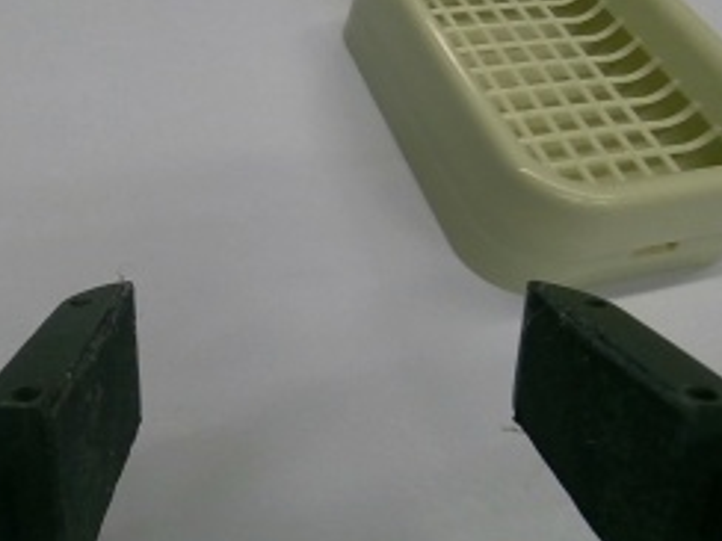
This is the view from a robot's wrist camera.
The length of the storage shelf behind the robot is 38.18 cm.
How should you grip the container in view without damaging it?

Gently, by its outer rim

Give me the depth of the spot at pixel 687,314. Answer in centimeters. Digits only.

17.7

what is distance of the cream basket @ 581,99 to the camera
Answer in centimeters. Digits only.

19.7

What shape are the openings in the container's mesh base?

Roughly square

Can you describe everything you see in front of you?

A pale yellow-green plastic container with rounded corners and a lattice inside sits at the upper right, partly out of frame. It rests on a plain, whitish surface. Two dark gripper fingers reach in from the lower left and lower right, with nothing held between them.

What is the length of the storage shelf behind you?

38.18 cm

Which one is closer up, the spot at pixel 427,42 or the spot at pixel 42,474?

spot at pixel 42,474

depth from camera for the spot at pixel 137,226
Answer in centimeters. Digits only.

15.6

